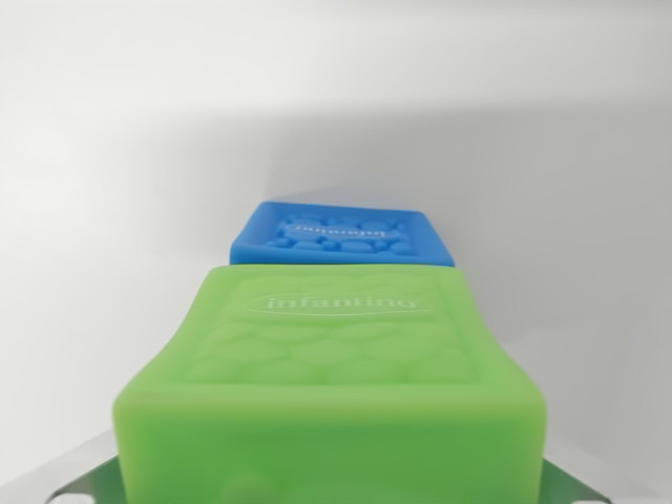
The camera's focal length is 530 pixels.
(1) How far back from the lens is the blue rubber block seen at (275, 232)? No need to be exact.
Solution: The blue rubber block seen at (275, 232) sits 142 millimeters from the camera.
